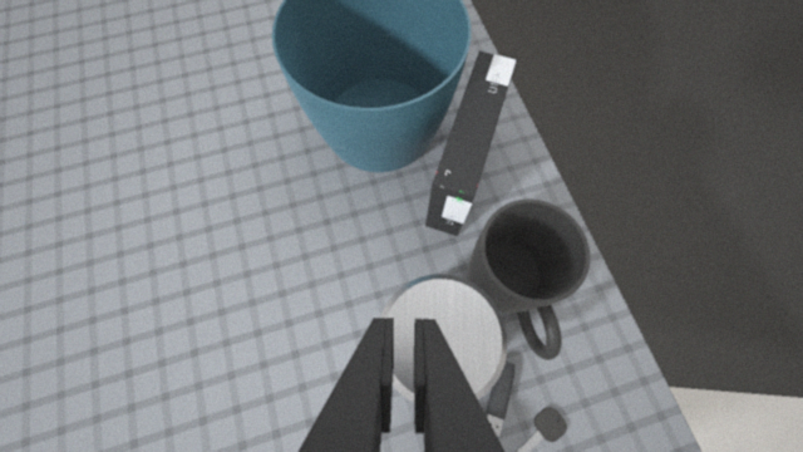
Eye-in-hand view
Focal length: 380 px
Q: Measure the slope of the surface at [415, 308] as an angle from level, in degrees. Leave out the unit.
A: 0
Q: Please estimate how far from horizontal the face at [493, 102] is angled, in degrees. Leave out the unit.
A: 0
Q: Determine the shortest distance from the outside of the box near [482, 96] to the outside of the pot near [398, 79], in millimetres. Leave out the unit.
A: 6
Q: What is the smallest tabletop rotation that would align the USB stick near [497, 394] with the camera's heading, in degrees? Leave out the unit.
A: 19
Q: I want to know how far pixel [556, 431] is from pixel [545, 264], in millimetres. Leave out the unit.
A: 128
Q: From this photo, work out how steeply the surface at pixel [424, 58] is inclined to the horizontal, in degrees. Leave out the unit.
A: 80
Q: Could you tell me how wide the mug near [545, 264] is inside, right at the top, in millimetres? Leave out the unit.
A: 68
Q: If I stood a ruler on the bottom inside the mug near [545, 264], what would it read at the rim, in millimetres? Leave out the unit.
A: 79
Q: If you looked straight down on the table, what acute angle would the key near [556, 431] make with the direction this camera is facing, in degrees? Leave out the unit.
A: 53
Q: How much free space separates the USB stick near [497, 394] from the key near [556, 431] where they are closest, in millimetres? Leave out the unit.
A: 16
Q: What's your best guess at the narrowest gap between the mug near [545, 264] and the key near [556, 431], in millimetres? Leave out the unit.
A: 48
